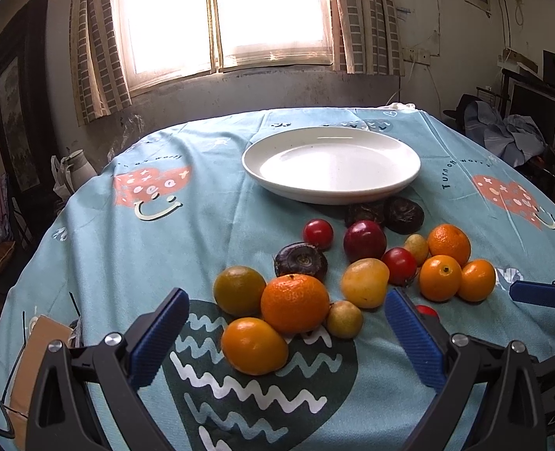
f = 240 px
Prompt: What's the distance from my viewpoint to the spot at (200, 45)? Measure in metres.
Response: 0.840 m.

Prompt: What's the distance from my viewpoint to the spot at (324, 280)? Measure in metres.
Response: 0.195 m.

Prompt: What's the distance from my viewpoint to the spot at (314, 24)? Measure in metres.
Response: 0.827 m.

